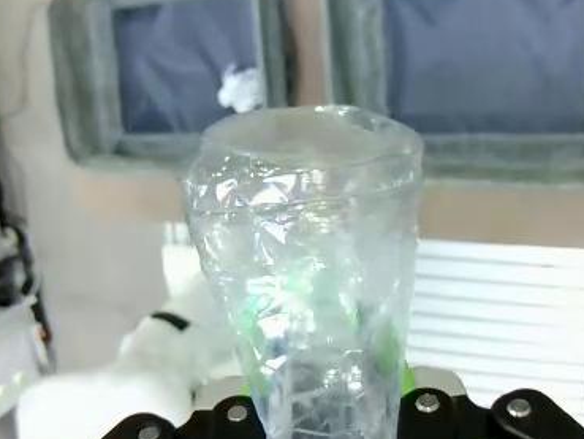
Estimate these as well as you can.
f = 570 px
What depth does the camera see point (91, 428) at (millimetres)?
Its depth is about 596 mm.
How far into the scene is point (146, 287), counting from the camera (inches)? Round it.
Maybe 79 in.
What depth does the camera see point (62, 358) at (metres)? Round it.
I'd say 2.37 m.
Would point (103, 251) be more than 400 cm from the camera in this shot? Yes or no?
no
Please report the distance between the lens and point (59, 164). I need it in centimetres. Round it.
201 cm.
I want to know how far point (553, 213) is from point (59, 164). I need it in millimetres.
Approximately 1843 mm.
